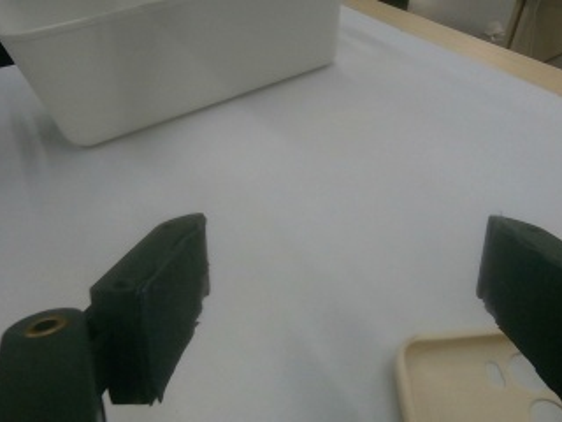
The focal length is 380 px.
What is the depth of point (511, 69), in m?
0.426
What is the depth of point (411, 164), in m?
0.280
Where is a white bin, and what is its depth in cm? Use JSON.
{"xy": [165, 53], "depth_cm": 28.9}
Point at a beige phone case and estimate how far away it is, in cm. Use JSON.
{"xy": [475, 380], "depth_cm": 17.2}
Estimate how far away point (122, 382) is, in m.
0.066
